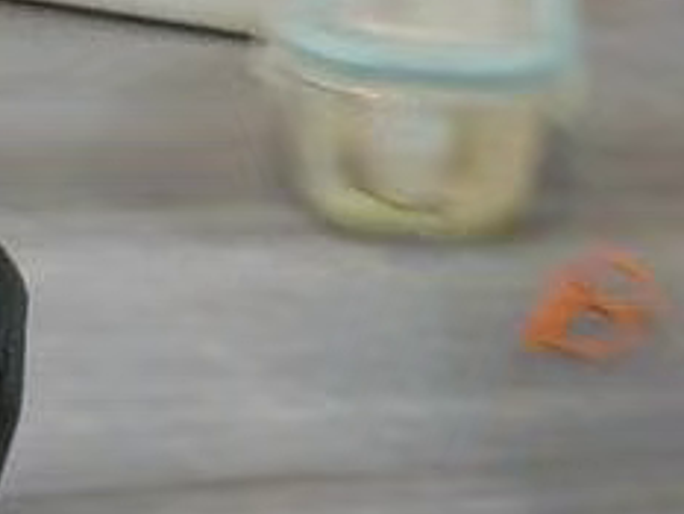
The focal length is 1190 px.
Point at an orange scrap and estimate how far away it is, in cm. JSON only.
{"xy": [591, 309], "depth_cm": 24.0}
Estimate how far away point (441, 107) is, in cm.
23.7
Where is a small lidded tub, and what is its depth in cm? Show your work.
Position in the image: (427, 77)
Endpoints: (262, 80), (579, 80)
Apparent size = 579 - 262 = 317 px
Physical size ≈ 6.7 cm
Depth = focal length * physical size / apparent size = 1190 * 6.7 / 317 = 25.2 cm
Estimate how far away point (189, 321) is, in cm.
23.4
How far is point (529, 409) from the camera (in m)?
0.213
